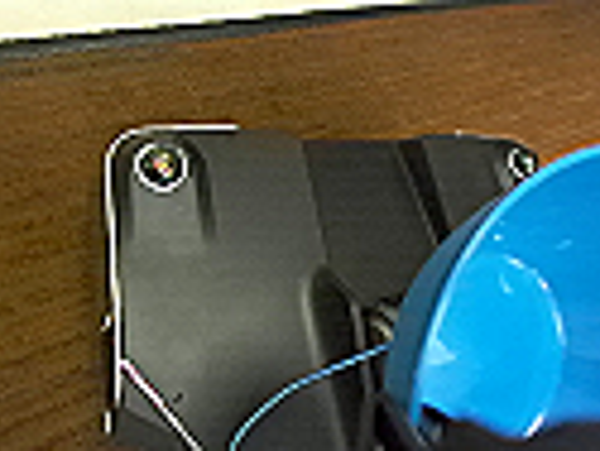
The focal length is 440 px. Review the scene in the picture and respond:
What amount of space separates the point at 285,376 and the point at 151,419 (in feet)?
0.422

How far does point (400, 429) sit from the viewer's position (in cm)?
14.5

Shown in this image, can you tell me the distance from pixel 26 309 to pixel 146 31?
56.9 centimetres

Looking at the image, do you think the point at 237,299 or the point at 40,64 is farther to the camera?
the point at 40,64

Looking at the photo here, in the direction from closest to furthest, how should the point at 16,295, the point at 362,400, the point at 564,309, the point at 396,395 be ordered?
the point at 396,395 → the point at 564,309 → the point at 362,400 → the point at 16,295

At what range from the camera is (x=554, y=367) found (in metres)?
0.201

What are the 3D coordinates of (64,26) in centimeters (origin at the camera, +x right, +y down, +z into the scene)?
(-42.9, -36.5, 81.8)

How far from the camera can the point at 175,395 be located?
410 mm

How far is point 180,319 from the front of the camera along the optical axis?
1.444 ft

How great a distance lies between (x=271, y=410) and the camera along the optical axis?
42.6 cm

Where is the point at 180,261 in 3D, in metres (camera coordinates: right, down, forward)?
(-0.125, 0.038, 0.463)

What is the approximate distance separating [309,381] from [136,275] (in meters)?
0.204

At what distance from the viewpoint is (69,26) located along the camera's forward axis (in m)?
0.821

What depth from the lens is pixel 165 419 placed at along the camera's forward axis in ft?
1.325

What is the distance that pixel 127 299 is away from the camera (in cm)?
43.4

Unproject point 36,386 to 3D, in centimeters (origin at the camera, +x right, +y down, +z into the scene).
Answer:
(-31.8, 19.4, 54.1)

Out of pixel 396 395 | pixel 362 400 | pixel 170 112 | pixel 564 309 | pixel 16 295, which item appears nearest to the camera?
pixel 396 395

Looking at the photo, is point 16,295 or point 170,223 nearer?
point 170,223

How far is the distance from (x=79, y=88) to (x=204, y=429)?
23.51 inches

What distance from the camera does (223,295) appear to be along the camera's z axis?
1.511ft

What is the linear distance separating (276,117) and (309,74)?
134 mm

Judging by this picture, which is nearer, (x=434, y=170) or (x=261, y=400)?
(x=261, y=400)

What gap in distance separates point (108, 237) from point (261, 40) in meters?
0.616
